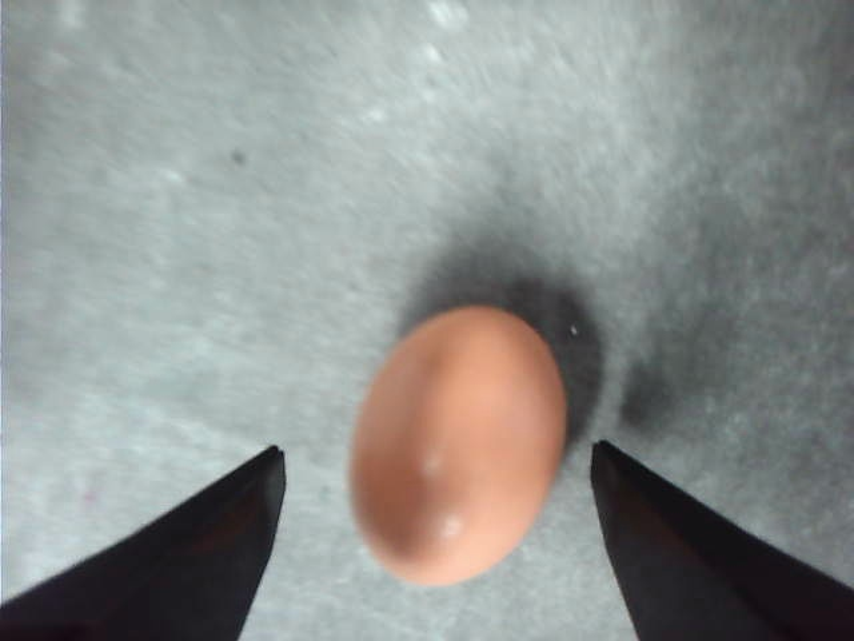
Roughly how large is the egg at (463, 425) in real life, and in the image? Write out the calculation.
Actual size ≈ 5.6 cm
Opposite edges: (404, 578), (508, 313)
Size in pixels = √((508 − 404)² + (578 − 313)²) = 285 px
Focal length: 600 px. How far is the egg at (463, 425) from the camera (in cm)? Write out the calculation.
Depth = focal length × actual size / size in pixels = 600 × 5.6 / 285 = 11.8 cm
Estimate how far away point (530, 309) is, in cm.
14.5
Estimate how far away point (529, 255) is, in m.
0.145
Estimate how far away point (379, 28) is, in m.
0.160
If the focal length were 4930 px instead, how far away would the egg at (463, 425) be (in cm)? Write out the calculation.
Depth = focal length × actual size / size in pixels = 4930 × 5.6 / 285 = 96.9 cm
